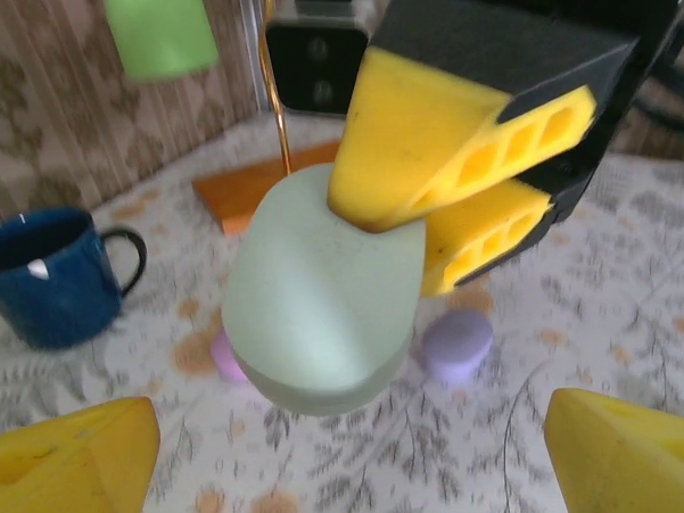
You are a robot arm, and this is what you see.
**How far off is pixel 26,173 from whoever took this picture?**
About 18.5 in

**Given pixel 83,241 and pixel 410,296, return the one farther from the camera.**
Pixel 83,241

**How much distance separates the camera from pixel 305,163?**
About 22.3 in

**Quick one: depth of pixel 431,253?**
About 4.8 in

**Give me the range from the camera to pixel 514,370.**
About 12.4 in

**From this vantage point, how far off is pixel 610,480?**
About 2.7 in

